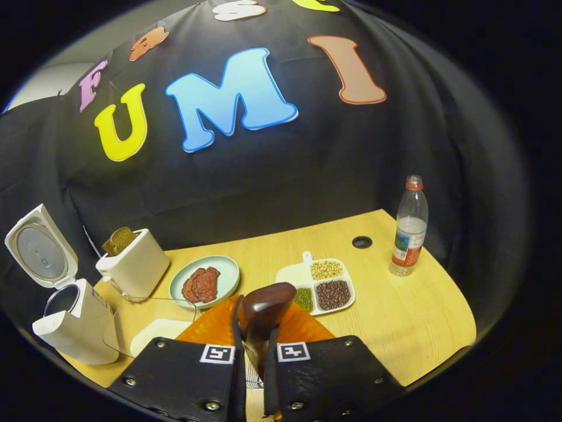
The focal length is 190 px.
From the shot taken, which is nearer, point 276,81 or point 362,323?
point 362,323

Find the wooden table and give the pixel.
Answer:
[404,317]

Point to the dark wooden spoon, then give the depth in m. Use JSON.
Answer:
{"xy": [264, 300], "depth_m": 0.087}

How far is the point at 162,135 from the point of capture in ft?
1.423

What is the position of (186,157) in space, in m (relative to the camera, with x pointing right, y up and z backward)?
(-0.264, 0.177, -0.463)

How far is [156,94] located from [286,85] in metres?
0.399

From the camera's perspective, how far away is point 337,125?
408 millimetres

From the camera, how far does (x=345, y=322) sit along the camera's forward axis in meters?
0.259

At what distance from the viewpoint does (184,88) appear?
0.368m

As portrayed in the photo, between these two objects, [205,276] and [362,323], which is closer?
[362,323]

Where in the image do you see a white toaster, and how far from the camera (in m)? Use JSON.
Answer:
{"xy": [132, 267], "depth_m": 0.361}

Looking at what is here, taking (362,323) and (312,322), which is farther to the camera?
(362,323)

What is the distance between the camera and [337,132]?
1.366 ft

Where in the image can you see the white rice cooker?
(73,329)

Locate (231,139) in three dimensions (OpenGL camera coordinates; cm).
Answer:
(-12.2, 21.0, -43.8)

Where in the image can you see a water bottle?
[408,234]

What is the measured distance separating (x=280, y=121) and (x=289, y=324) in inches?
17.89

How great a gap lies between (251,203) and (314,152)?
0.234m

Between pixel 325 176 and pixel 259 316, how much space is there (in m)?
0.446

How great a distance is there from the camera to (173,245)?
0.621 metres

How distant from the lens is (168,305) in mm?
353

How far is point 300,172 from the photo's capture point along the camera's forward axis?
1.551ft
